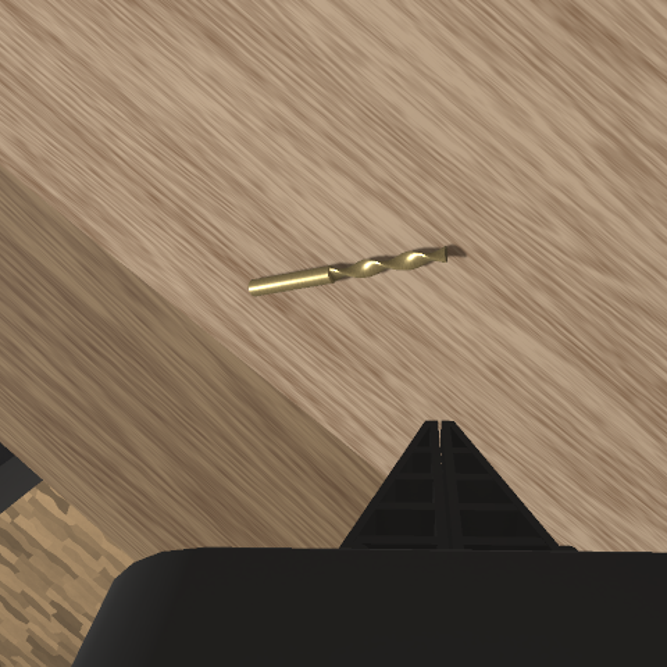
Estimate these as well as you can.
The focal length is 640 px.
Is the drill bit located at (338,274) leftwards compared to the claw?
Answer:
Yes
Are you pointing at pixel (267,40) closely enough that the miss is under 40 mm?
Answer:
No
To get my fingers lined up with pixel (402,381), which way and how far do I move sideways? Answer in a sentence.
Answer:
The lateral shift required before the jaws line up with pixel (402,381) is 9 mm to the left.
In the wrist camera image, what side-to-side and up-down translation aligns the tool tip with pixel (193,10)? Answer in a sentence.
Answer:
The in-plane displacement between the gripper axis and pixel (193,10) amounts to 80 mm to the left and 93 mm up.
What's the forward offset of the drill bit located at (338,274) from the fingertips along the tool axis? Answer in a sentence.
Answer:
Along where the gripper points, the separation between its tips and the drill bit located at (338,274) is 84 mm.
